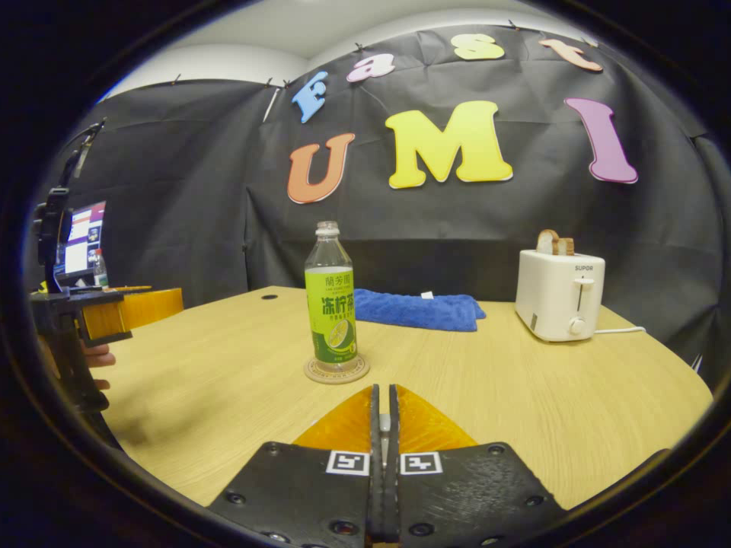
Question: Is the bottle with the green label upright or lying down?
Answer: Upright

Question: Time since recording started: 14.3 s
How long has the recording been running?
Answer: The recording has been running for 14.3 s.

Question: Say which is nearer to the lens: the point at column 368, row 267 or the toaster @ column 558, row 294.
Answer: toaster @ column 558, row 294

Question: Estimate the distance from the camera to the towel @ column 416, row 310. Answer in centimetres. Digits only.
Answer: 52.5

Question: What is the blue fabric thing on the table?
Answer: It is a blue towel.

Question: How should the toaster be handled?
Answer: Avoid its hot slots and mind the cord.

